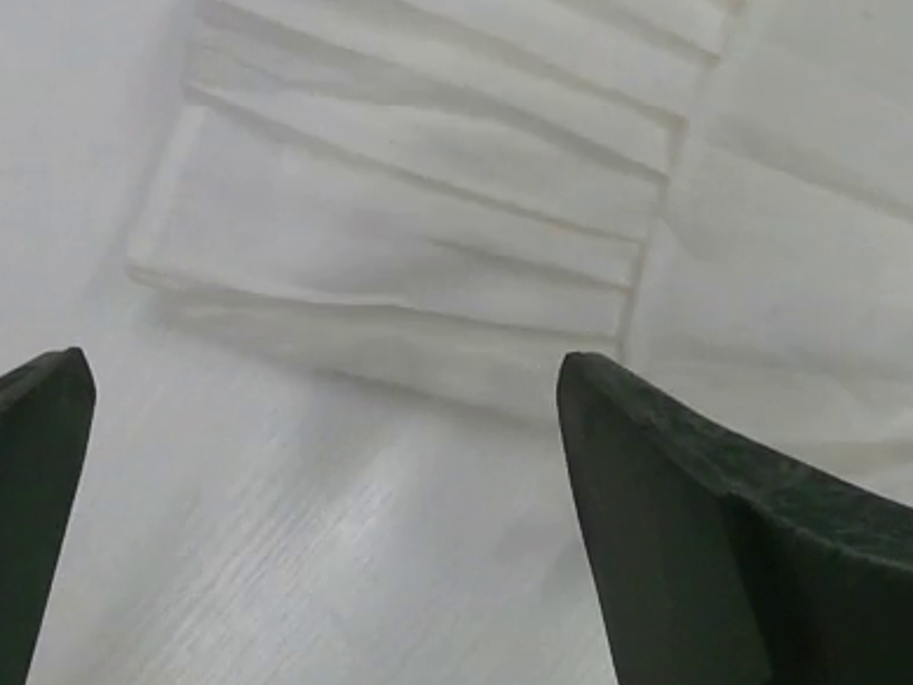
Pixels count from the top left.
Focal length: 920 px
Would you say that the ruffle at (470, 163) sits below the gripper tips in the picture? no
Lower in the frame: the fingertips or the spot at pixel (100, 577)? the spot at pixel (100, 577)
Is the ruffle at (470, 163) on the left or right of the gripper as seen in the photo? right
